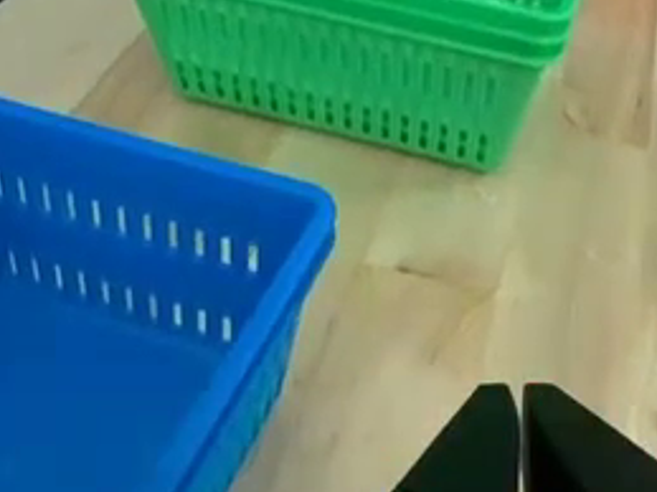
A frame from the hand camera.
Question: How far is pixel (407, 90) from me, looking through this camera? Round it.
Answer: That's 28 cm.

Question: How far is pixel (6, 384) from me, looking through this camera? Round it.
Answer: That's 23 cm.

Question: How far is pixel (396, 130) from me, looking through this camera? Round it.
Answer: That's 29 cm.

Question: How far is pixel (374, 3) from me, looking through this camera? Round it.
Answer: That's 25 cm.

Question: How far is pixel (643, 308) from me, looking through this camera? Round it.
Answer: That's 25 cm.

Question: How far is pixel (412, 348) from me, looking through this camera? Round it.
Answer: That's 24 cm.

